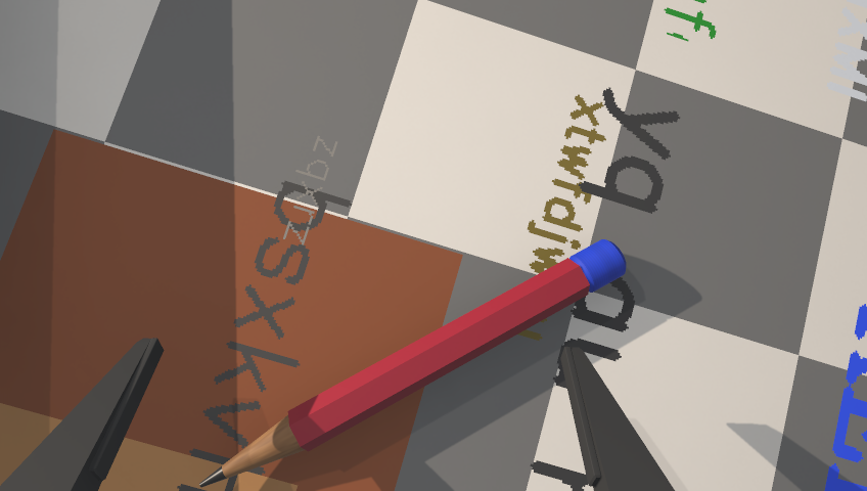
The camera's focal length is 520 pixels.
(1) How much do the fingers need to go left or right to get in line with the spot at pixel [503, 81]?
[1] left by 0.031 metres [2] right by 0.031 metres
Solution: [2] right by 0.031 metres
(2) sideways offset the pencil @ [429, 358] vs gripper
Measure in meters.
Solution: Right by 0.013 metres
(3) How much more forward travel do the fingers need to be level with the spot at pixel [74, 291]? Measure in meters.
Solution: 0.017 metres
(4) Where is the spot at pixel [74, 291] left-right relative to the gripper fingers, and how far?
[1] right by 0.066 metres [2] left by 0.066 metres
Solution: [2] left by 0.066 metres
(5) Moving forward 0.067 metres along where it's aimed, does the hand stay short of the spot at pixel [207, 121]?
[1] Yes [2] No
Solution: [2] No
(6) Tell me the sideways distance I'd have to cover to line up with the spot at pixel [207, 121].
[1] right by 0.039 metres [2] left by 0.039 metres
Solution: [2] left by 0.039 metres
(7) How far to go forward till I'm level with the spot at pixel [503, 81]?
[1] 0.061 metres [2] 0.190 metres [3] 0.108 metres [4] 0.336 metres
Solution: [1] 0.061 metres
